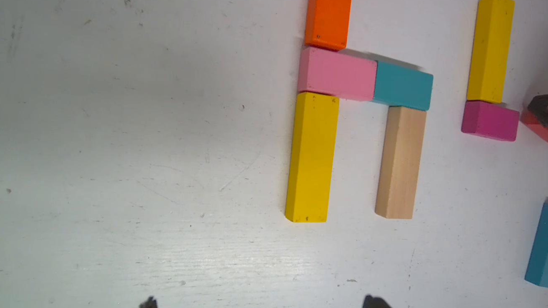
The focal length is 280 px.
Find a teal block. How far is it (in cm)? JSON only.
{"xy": [402, 87], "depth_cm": 22.5}
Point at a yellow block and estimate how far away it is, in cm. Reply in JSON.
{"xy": [308, 182], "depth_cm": 20.6}
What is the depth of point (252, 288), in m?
0.215
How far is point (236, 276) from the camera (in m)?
0.209
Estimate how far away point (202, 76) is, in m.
0.187
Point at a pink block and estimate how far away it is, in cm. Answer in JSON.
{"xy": [336, 75], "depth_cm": 20.3}
